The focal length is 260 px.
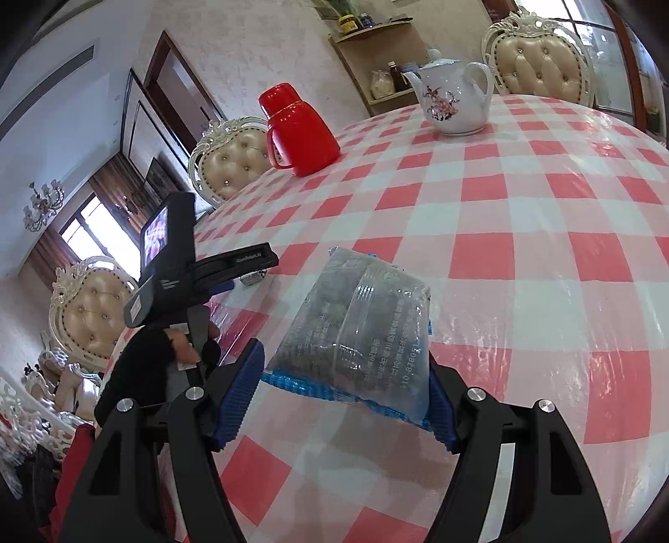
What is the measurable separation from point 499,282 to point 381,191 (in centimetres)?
23.0

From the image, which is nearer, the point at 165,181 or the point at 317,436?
the point at 317,436

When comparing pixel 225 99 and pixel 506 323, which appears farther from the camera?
pixel 225 99

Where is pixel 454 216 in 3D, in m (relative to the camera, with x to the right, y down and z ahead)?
(0.121, -0.063, 0.238)

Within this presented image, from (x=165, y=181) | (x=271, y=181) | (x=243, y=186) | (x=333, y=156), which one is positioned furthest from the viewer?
(x=165, y=181)

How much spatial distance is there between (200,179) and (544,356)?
1405mm

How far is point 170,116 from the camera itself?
182.8 cm

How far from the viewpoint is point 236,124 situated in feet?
3.77

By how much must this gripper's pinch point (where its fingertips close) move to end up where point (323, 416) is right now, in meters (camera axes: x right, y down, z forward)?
(-0.010, 0.058, 0.027)

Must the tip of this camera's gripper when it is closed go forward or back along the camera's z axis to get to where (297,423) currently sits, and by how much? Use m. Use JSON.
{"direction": "forward", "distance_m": 0.031}

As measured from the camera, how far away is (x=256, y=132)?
3.881 feet

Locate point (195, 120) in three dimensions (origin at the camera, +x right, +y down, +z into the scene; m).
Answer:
(-1.506, -1.687, 2.077)

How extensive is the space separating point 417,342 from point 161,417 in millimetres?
97

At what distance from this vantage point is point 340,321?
0.11m

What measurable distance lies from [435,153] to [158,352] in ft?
1.49

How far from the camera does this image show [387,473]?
0.11 meters

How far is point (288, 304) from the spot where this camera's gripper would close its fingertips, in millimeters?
142

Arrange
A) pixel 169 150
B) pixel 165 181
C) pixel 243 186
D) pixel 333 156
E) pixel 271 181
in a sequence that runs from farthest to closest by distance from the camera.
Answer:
pixel 165 181
pixel 169 150
pixel 243 186
pixel 271 181
pixel 333 156

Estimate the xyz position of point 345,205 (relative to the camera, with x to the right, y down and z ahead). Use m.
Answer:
(0.014, -0.106, 0.367)

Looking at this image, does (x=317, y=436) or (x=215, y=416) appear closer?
(x=215, y=416)

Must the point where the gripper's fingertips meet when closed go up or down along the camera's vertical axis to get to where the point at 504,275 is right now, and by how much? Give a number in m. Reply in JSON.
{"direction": "up", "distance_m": 0.038}

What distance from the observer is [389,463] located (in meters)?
0.12

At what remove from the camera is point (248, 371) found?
0.305ft

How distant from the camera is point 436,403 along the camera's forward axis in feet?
0.25

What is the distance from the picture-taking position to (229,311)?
308 mm

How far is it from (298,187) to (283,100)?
0.22 meters

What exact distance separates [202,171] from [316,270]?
3.897 feet
